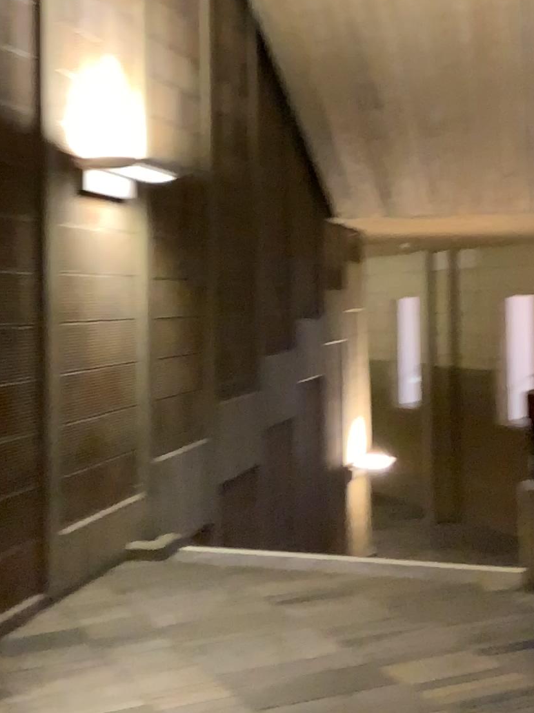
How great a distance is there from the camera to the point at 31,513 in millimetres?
5024

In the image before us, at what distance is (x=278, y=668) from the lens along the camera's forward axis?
13.5ft

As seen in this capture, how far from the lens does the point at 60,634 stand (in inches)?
180

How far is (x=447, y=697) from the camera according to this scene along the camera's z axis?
149 inches

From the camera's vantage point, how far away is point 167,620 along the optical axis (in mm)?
4751
